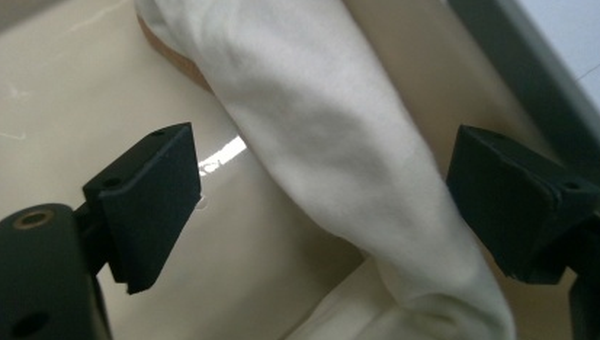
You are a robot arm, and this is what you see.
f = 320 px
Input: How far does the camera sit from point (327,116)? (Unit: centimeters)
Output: 9.1
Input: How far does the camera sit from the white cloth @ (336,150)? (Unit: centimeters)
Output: 9.3
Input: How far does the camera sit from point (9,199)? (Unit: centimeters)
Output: 14.1
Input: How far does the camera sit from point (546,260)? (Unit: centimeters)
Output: 6.9
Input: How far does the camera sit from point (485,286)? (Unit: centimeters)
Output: 8.2
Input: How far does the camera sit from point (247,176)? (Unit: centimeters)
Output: 15.4
